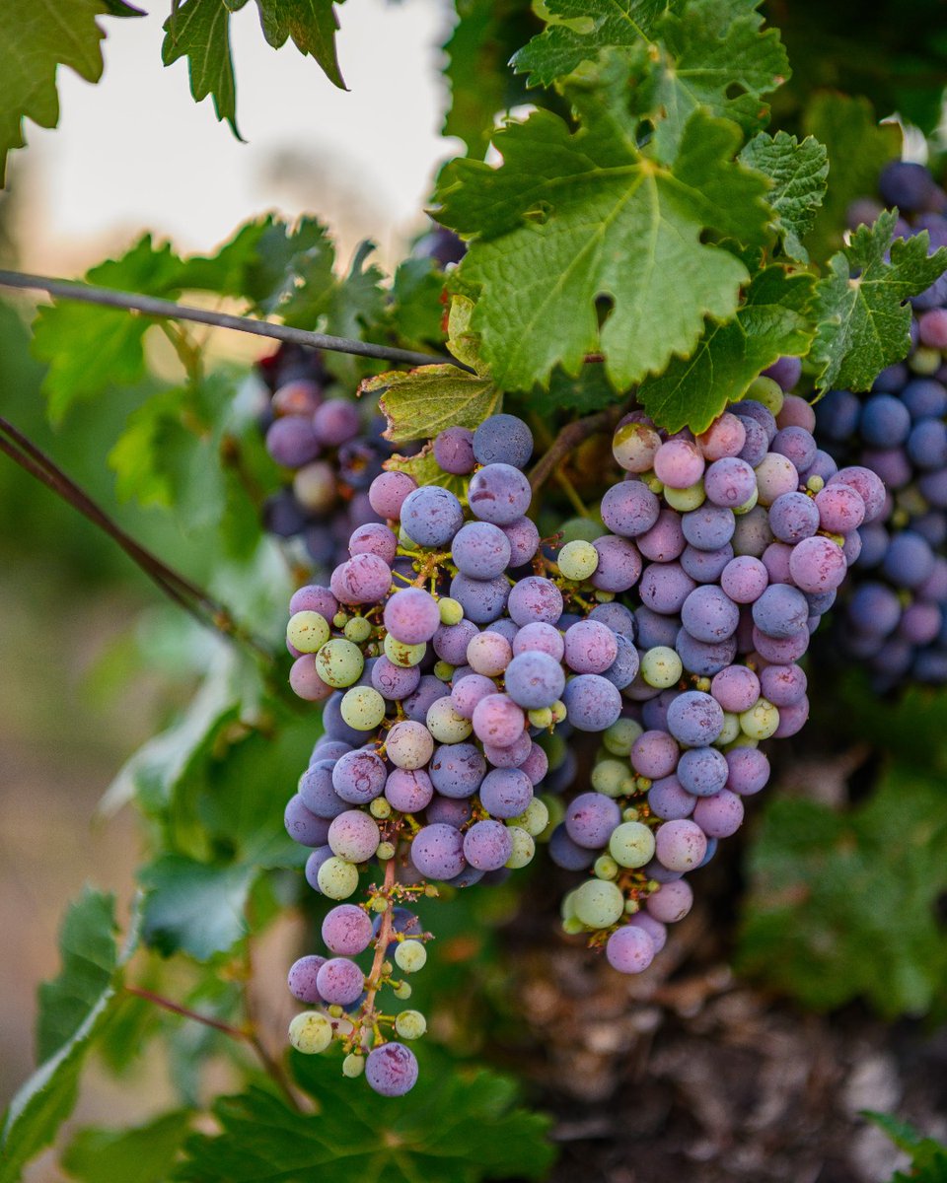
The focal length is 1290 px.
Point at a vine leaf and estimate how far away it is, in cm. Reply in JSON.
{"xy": [600, 244], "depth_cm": 31.4}
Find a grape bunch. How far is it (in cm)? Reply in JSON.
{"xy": [437, 718], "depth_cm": 30.9}
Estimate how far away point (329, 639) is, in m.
0.33
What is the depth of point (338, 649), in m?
0.32
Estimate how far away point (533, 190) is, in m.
0.31
